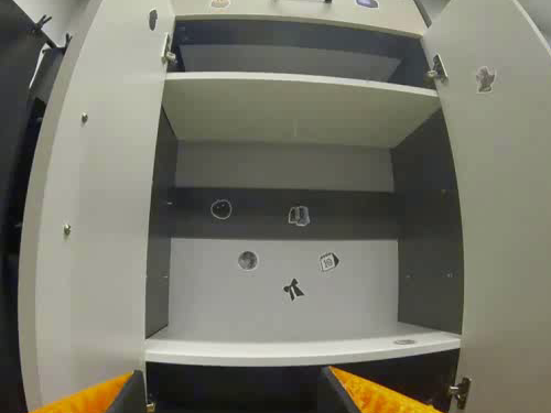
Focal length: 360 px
Does the camera see the stickers at 294,289 from a shorter distance than the point at 519,186? no
Guess how far the point at 492,265 is from the lens. Measure in mm. Just the number. 399
Need depth of the point at 386,63 from the camera. Measure in mm. Just the number. 679
What's the depth of the point at 177,37 in this frame, in mm? Just the number. 596
If I drew a straight line from the stickers at 294,289 to the point at 519,186, how long would it be, in mm? Just the number. 487
